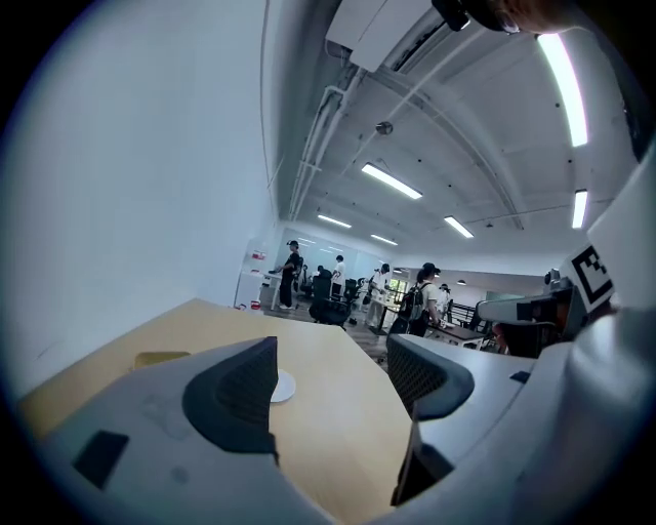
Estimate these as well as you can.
Between the spot at pixel [191, 323] and the spot at pixel [423, 143], the lens is nearest to the spot at pixel [191, 323].
Ranking the spot at pixel [223, 211] and the spot at pixel [387, 161] by depth, the farther comes out as the spot at pixel [387, 161].
The camera depth at the spot at pixel [401, 185] is 2.13 m.
The spot at pixel [424, 174] has a depth from the camera of 2.59 m.
